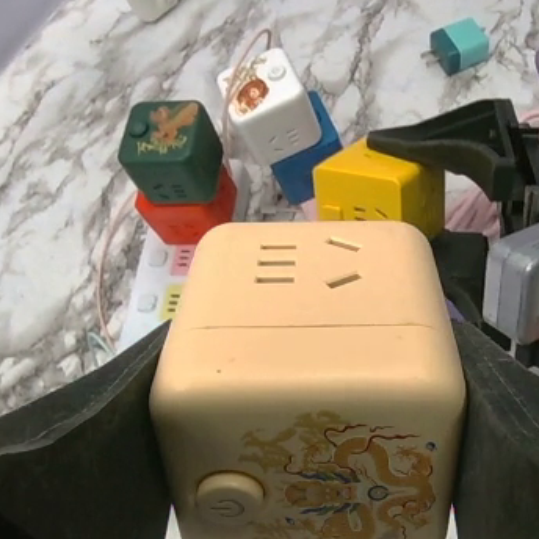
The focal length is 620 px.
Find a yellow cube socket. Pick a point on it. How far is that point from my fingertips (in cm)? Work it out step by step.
Where the fingertips would meet: at (322, 335), depth ≈ 14.9 cm
Yellow cube socket: at (361, 184), depth ≈ 34.6 cm
Forward = object depth - fingertip depth = 34.6 - 14.9 = 19.7 cm
Right of the fingertips ≈ 1.3 cm
Down from the fingertips ≈ -6.0 cm
Distance = √(forward² + right² + down²) = √(19.7² + 1.3² + (-6.0)²) = 20.6 cm
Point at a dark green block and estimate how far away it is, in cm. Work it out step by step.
Position in the image: (173, 149)
Edge pixels: (119, 151), (221, 151)
Size in the image = 221 - 119 = 102 px
Physical size ≈ 7.3 cm
Distance = focal length × physical size / size in the image = 620 × 7.3 / 102 = 44.4 cm
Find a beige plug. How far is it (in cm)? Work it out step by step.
Position in the image: (307, 398)
Edge pixels: (150, 397), (464, 391)
Size in the image = √((464 - 150)² + (397 - 391)²) = 314 px
Physical size ≈ 5.3 cm
Distance = focal length × physical size / size in the image = 620 × 5.3 / 314 = 10.5 cm
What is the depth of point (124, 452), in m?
0.10
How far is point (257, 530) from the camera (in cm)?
11.8
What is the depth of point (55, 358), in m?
0.54
